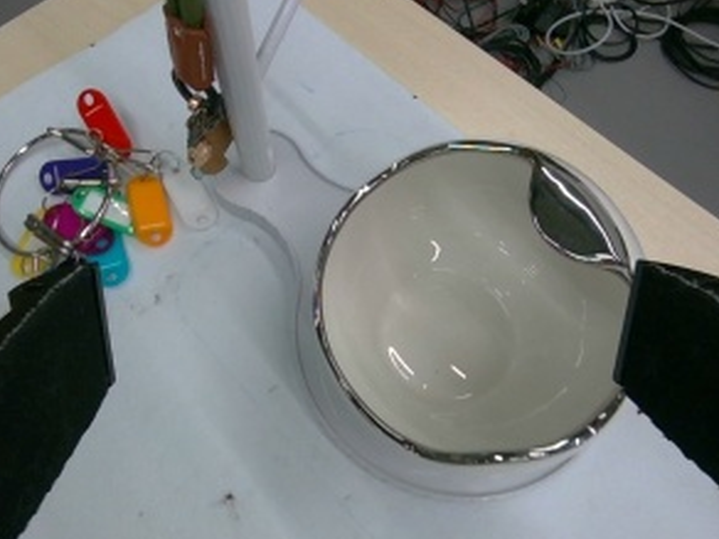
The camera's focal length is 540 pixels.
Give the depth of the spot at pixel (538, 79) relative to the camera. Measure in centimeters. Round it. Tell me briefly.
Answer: Maybe 120 cm.
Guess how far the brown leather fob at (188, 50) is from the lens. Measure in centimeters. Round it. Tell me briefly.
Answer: The camera is 20 cm from the brown leather fob at (188, 50).
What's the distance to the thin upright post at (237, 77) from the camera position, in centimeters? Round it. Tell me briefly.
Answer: I'd say 23 cm.
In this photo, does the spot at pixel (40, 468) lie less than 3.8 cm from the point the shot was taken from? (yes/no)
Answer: No.
